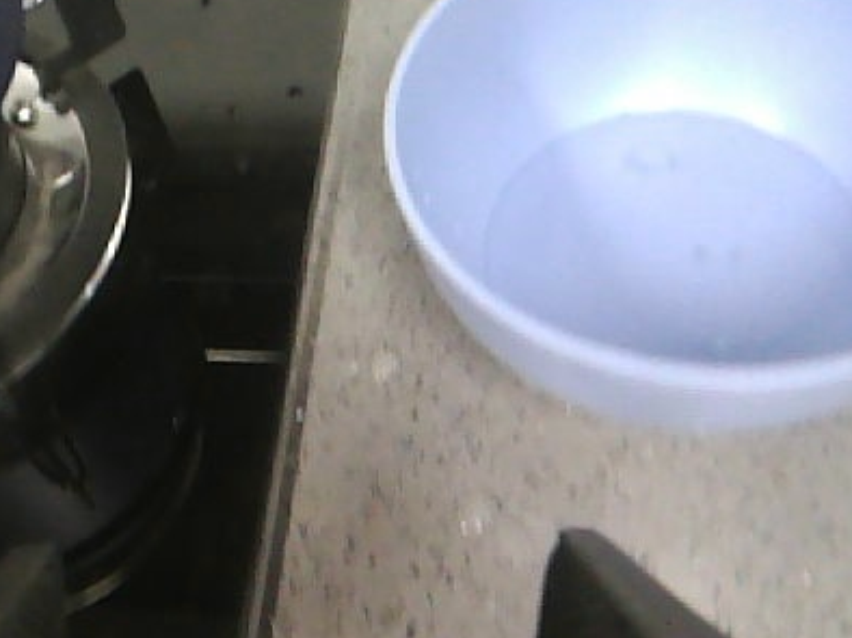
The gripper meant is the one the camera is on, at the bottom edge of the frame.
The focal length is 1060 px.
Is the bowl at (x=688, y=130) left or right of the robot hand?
right
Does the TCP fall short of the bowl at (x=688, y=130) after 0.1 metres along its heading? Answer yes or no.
yes
